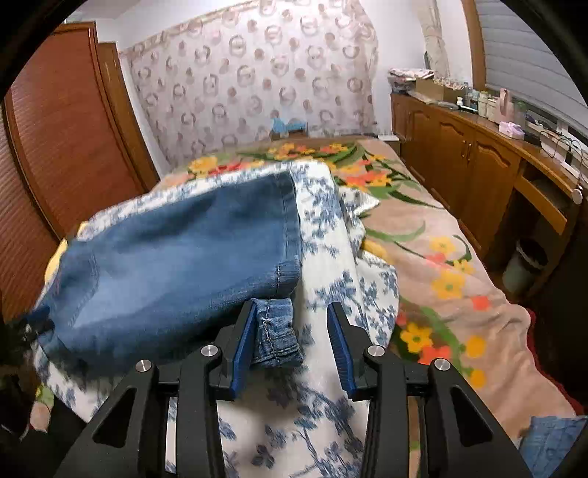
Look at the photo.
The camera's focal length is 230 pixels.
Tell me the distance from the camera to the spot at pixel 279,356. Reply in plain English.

The depth at the spot at pixel 279,356 is 102mm.

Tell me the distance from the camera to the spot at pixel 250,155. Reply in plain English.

The depth at the spot at pixel 250,155 is 1345mm.

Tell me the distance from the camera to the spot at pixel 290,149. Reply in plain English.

The depth at the spot at pixel 290,149 is 1314mm.

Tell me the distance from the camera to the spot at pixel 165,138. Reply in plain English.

The depth at the spot at pixel 165,138 is 1843mm.

